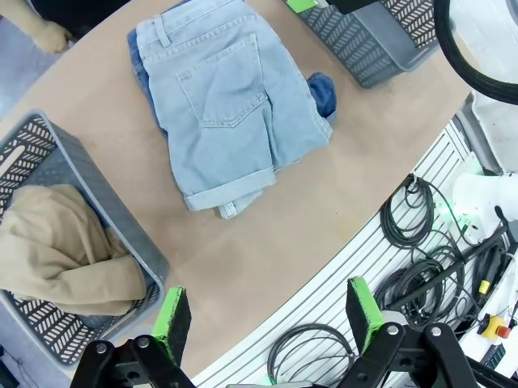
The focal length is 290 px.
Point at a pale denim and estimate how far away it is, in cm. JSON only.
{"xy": [235, 104], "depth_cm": 38.0}
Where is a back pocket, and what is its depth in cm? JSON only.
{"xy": [223, 88], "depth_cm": 38.0}
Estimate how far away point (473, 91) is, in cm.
139.3
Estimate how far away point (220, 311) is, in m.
0.45
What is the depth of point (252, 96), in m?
0.38
